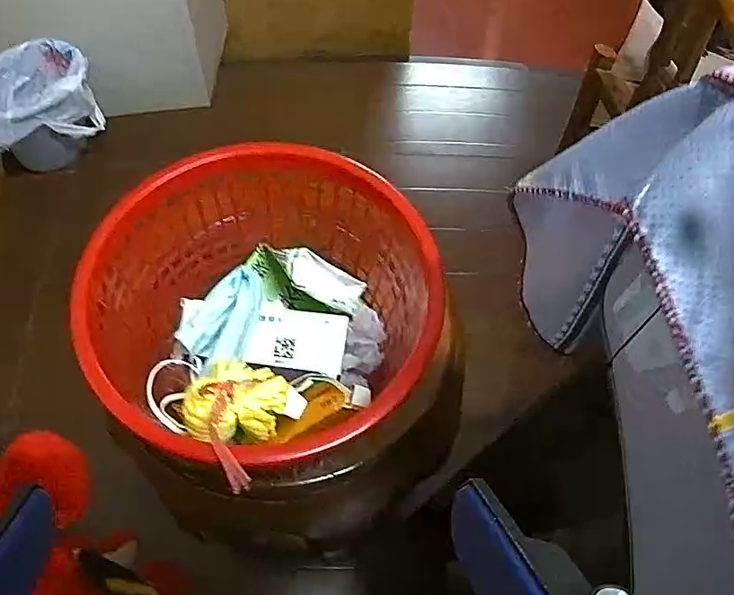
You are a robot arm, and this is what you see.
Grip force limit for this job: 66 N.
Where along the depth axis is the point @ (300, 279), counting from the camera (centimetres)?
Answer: 36.7 centimeters.
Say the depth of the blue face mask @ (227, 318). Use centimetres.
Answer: 31.7 centimeters.
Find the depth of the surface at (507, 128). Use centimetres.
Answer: 129.5 centimeters.
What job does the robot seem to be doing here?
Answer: Possibly sorting or discarding items in a basket
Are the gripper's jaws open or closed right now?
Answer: Open
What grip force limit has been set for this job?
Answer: 66 N
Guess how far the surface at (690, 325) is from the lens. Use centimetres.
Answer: 12.0 centimeters.
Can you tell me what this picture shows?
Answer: A red plastic basket holding a blue face mask, a white box with a QR code, a yellow bundle and other odds and ends stands on a dark wooden floor, with a cloth-draped object to the right and a bag-lined bin behind.
